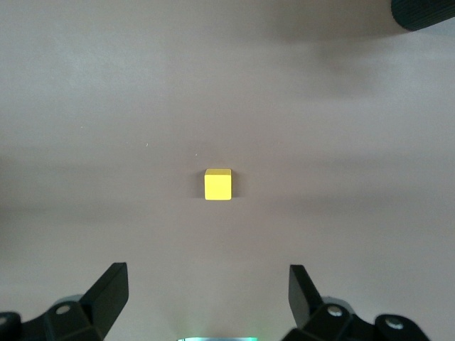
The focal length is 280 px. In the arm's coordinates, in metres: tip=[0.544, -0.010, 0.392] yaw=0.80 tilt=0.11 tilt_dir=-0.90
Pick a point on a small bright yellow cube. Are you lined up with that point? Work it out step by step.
Small bright yellow cube: at (217, 179)
Where the gripper would land: (224, 157)
Error right in the picture ≈ -0.013 m
Error up in the picture ≈ -0.033 m
Picture right, in the arm's axes = (cos(yaw), sin(yaw)) = (cos(0.80), sin(0.80)) = (0.697, 0.717)
Picture up, in the arm's axes = (-sin(yaw), cos(yaw)) = (-0.717, 0.697)
Move = error right × picture right + error up × picture up = -0.013 × (0.697, 0.717) + (-0.033) × (-0.717, 0.697) = (0.015, -0.032) m
New position = tip + move = (0.544, -0.010) + (0.015, -0.032) = (0.559, -0.042) m
Length of the move = √(0.015² + (-0.032)²) = 0.035 m
Lined up (within 0.02 m)? 0.035 ≥ 0.02, so no
